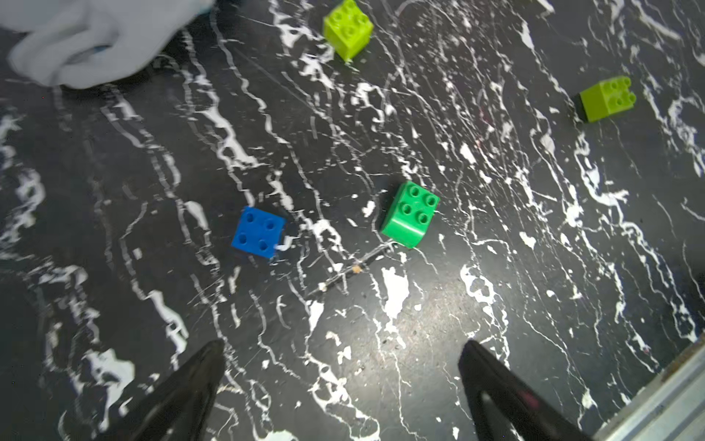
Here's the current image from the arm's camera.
<question>Were the dark green brick at 410,214 dragged directly away from the gripper, would it drift left or right in this view?</question>
<answer>right</answer>
<question>From the camera's view, which side of the gripper, right or left, is the same side the dark green brick at 410,214 is on?</question>
<answer>right</answer>
